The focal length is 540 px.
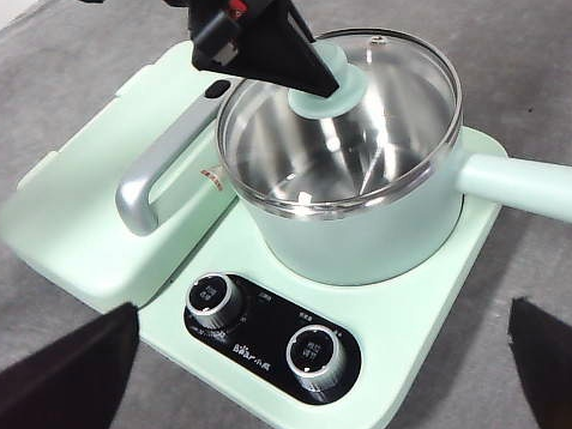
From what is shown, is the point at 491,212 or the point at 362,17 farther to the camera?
the point at 362,17

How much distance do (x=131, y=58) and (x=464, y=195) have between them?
50.3cm

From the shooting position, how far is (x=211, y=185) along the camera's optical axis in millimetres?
414

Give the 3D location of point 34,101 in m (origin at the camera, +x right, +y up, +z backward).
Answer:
(-0.318, 0.145, -0.707)

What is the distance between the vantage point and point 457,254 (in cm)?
35.1

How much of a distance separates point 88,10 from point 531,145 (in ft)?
2.207

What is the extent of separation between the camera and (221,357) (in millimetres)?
358

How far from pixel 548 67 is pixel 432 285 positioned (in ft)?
0.939

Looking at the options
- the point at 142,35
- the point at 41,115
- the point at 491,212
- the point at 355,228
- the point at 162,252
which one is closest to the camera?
the point at 355,228

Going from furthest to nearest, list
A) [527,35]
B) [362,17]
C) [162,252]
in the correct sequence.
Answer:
[362,17] → [527,35] → [162,252]

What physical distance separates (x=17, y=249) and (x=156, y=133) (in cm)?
13.8

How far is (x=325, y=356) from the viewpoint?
320 millimetres

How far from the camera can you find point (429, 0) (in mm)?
608

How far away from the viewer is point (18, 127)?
0.682 m

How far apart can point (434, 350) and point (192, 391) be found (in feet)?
0.586

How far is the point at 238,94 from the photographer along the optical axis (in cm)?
37.4

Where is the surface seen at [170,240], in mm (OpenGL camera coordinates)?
(-82, -18, -397)

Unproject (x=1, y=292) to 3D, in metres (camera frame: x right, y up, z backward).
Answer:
(-0.261, -0.072, -0.525)

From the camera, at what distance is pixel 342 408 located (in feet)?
1.039

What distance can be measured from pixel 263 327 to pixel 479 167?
0.560 feet

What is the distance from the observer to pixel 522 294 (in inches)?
14.93

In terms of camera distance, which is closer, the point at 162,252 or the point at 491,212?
the point at 491,212

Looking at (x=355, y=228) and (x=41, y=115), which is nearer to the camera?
(x=355, y=228)
